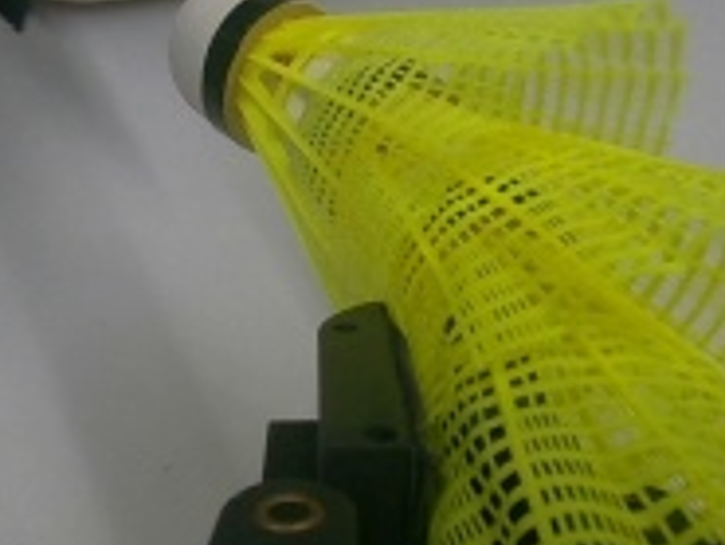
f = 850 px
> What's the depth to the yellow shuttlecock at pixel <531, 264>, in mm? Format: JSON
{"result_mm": 85}
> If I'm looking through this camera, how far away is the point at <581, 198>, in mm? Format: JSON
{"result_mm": 93}
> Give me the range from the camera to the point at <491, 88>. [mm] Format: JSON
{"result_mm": 110}
